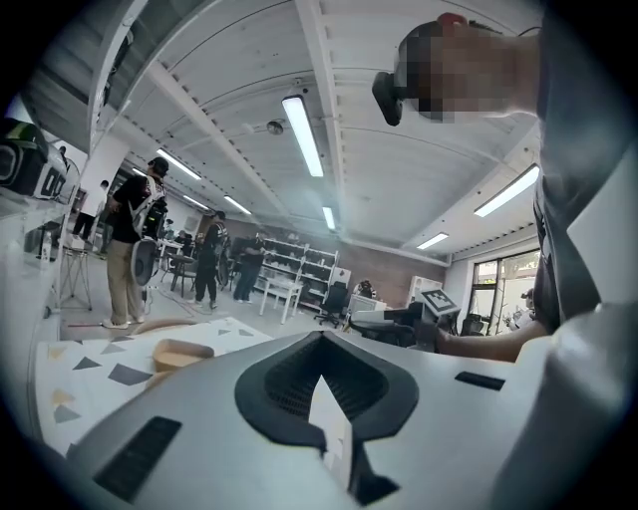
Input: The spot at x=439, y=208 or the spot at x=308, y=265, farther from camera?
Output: The spot at x=308, y=265
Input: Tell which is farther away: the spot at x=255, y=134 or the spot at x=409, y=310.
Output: The spot at x=255, y=134
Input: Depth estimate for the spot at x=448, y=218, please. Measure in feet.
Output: 8.3 feet
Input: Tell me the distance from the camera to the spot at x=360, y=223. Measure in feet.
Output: 14.0 feet
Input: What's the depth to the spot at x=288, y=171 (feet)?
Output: 9.1 feet
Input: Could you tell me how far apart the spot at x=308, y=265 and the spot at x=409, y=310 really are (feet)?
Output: 14.9 feet
